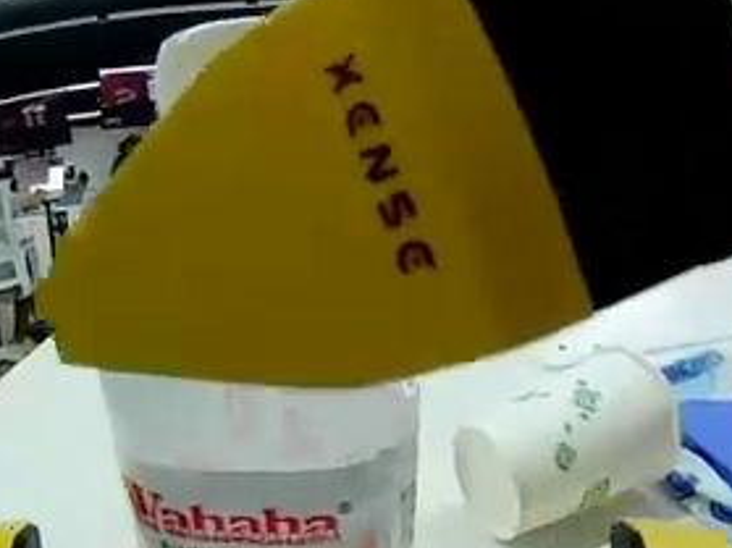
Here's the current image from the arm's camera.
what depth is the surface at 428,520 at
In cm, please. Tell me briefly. 24.0 cm from the camera.
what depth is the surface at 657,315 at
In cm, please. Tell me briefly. 54.2 cm from the camera.
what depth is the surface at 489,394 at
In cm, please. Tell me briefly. 37.9 cm from the camera.
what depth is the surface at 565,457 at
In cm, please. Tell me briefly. 20.2 cm from the camera.
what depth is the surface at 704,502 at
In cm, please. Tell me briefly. 21.1 cm from the camera.
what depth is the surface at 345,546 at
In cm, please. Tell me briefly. 8.0 cm from the camera.
